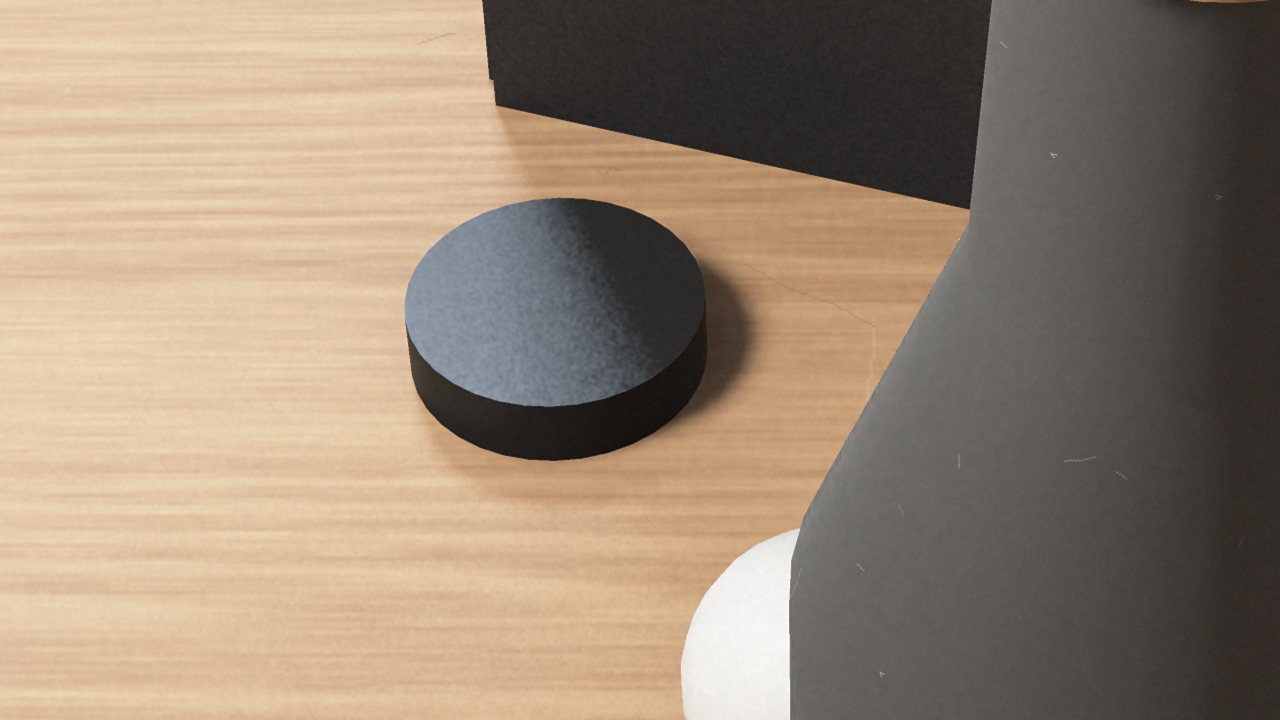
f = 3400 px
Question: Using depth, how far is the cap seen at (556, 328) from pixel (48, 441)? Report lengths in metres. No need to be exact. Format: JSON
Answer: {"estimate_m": 0.08}

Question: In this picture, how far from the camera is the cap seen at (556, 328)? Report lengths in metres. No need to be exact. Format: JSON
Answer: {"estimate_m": 0.50}

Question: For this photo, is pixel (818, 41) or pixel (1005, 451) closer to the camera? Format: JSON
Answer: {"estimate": "pixel (1005, 451)"}

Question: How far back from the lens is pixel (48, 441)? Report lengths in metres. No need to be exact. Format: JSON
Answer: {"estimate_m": 0.50}

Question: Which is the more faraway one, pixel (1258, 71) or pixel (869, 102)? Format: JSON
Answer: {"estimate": "pixel (869, 102)"}

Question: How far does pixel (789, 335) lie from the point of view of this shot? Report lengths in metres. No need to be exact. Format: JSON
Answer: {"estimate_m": 0.51}

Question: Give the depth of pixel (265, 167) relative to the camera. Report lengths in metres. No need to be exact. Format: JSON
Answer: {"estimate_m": 0.54}

